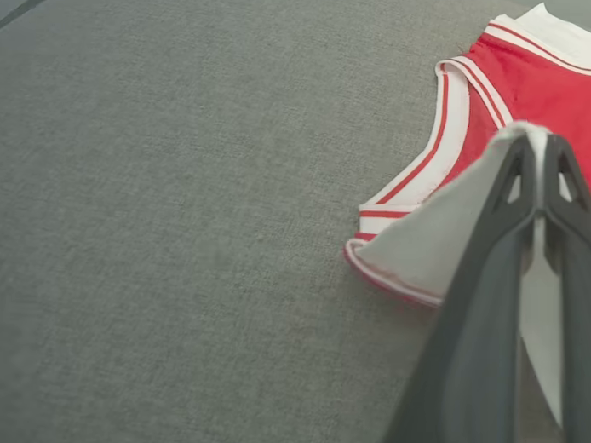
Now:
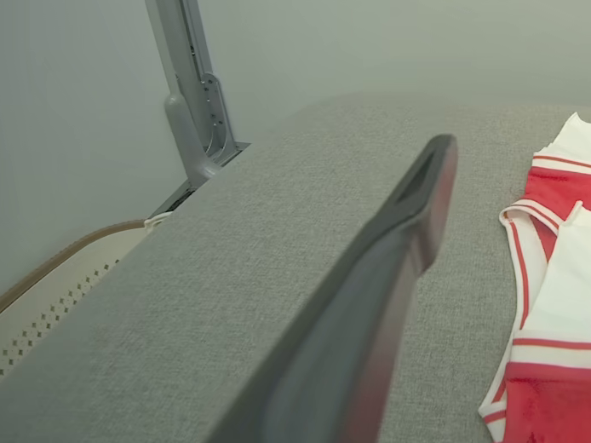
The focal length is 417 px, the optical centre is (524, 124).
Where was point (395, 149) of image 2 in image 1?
[266, 31]
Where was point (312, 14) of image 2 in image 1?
out of view
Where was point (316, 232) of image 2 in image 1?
[114, 147]
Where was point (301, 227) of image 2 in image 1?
[94, 136]
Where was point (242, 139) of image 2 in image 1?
out of view
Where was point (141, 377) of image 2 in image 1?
out of view
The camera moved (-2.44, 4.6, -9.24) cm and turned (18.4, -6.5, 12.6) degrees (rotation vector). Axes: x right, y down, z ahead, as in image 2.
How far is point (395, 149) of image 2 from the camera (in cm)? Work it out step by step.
Same point in image 1: (266, 31)
Lens distortion: small
Corrected for the turn = (266, 31) rotated by (-18.4, 6.5, -12.6) degrees = (328, 217)
Disparity in y = 217 − 149 = 68 px
Pixels from centre = 217 − 124 = 93 px
Depth = (focal length × move down − pixels from centre × move ahead) / disparity = (417 × 4.6 − 93 × (-9.24)) / 68 = (1918.2 − (-859.32)) / 68 = 2777.52 / 68 = 40.8 cm
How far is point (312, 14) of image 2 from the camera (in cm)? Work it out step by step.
Same point in image 1: out of view, so can't triangulate
Depth ≈ 79.3 cm
